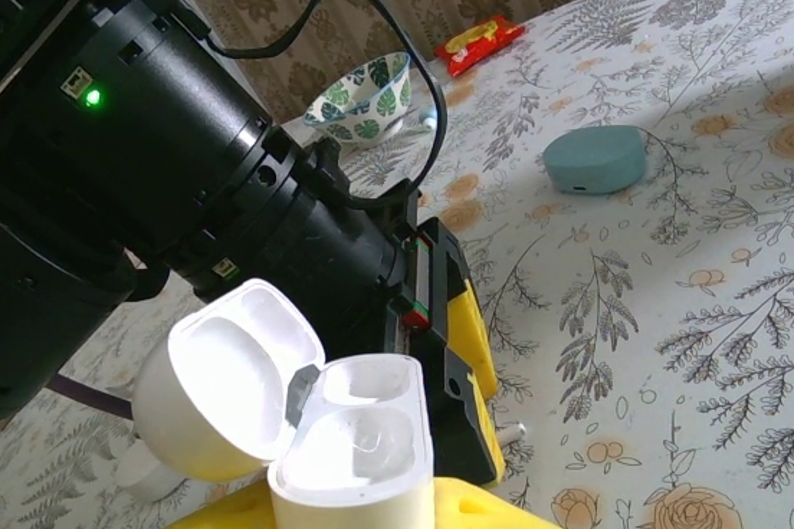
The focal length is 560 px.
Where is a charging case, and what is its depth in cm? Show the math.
Position in the image: (593, 158)
Edge pixels: (544, 159), (645, 159)
Span in the image = 645 − 544 = 101 px
Actual span ≈ 5.7 cm
Distance = focal length × actual span ÷ span in the image = 560 × 5.7 ÷ 101 = 31.6 cm
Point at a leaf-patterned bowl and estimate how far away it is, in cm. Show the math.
Position in the image: (363, 107)
Edge pixels: (324, 131), (409, 80)
Span in the image = √((409 − 324)² + (131 − 80)²) = 99 px
Actual span ≈ 9.4 cm
Distance = focal length × actual span ÷ span in the image = 560 × 9.4 ÷ 99 = 53.2 cm
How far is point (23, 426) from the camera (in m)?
0.53
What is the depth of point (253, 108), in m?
0.16
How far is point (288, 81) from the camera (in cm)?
83.6
